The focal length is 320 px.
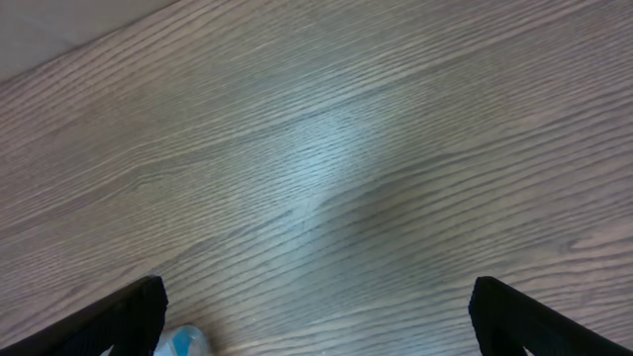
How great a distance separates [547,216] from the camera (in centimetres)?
30.6

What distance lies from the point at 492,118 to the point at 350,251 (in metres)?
0.191

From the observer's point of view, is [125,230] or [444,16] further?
[125,230]

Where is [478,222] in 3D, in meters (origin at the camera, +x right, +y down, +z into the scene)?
(0.162, 0.045, 0.314)

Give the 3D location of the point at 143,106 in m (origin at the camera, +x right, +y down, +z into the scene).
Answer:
(-0.189, -0.078, 0.355)

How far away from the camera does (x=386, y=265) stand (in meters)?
0.326

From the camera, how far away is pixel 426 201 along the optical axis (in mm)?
319

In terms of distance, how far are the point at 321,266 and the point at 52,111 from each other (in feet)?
1.172

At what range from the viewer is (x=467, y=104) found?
31.2 cm

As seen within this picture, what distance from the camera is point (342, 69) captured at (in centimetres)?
32.6

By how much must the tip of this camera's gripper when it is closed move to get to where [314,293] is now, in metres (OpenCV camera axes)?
(0.001, 0.087, 0.241)

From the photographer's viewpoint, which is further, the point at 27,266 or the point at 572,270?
the point at 27,266

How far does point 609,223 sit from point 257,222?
341 mm

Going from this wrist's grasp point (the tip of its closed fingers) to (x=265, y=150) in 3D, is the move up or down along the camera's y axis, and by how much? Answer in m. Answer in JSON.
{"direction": "up", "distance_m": 0.062}

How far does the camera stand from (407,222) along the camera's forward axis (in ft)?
1.056

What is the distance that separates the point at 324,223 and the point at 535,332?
26.7 cm

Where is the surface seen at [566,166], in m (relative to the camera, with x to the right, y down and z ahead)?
(0.240, -0.010, 0.302)

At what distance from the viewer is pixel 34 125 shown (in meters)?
0.374

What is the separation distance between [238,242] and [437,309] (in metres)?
0.216

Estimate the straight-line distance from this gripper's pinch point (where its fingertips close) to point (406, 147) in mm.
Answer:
252

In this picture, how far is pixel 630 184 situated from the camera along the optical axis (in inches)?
11.66

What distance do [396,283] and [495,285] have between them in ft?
0.841

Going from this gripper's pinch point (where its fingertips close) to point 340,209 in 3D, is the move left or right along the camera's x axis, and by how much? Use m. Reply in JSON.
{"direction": "right", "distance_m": 0.028}

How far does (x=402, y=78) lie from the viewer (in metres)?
0.319
